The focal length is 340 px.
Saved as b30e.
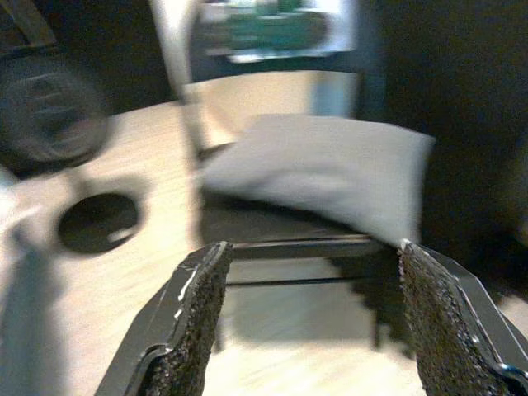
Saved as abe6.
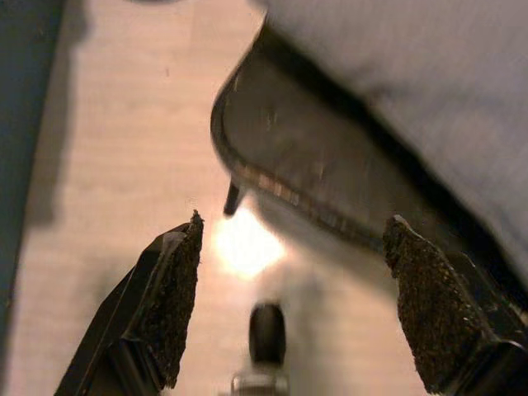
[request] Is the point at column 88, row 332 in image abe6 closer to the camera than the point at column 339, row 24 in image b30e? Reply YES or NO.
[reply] YES
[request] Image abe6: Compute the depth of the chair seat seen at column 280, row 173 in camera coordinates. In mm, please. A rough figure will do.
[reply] approximately 283 millimeters
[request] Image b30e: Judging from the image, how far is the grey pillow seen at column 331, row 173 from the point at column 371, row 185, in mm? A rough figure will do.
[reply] approximately 73 millimeters
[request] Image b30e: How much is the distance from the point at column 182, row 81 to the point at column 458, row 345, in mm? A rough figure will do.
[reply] approximately 785 millimeters
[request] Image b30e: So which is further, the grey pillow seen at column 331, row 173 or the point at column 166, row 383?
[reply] the grey pillow seen at column 331, row 173
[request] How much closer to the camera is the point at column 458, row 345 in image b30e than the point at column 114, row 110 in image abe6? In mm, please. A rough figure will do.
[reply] 685 millimeters
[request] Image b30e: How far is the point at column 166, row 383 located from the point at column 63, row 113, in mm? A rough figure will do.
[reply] approximately 1092 millimeters
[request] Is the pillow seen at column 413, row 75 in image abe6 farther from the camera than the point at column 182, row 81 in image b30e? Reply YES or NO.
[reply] NO
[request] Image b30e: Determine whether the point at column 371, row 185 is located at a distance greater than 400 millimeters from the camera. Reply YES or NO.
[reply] YES
